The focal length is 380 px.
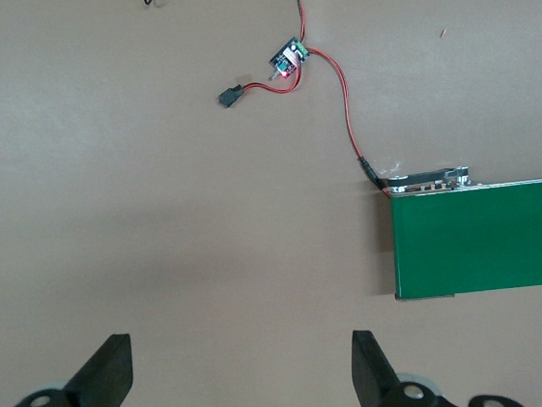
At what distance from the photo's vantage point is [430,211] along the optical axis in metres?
0.515

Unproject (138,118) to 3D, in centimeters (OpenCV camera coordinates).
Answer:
(-20.2, -12.9, 56.6)

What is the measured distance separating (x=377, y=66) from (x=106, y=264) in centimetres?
52.4

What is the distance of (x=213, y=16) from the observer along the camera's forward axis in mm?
538

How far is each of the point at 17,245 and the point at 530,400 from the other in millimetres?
896

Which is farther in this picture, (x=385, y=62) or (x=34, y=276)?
(x=34, y=276)

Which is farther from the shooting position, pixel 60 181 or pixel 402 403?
pixel 60 181

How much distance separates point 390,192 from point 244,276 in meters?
0.262

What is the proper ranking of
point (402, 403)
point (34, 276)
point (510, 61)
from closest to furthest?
point (402, 403), point (510, 61), point (34, 276)

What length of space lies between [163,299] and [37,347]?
0.794ft

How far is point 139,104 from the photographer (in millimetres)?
562

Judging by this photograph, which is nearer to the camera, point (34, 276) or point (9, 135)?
point (9, 135)

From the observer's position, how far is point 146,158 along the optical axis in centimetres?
57.6

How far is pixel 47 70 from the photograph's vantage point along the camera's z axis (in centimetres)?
55.4

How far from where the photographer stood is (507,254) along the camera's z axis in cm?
52.1

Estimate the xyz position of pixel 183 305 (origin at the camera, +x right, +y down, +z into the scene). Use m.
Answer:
(-0.145, 0.168, 0.618)

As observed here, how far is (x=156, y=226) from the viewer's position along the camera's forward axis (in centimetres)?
59.5

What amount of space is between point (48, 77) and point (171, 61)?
0.622ft

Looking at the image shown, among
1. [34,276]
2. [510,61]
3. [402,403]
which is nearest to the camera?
[402,403]

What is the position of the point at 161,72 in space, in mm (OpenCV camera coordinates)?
(-163, -195, 553)

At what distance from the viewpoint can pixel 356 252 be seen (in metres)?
0.598

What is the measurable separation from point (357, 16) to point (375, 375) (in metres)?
0.537

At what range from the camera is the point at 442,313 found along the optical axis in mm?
614
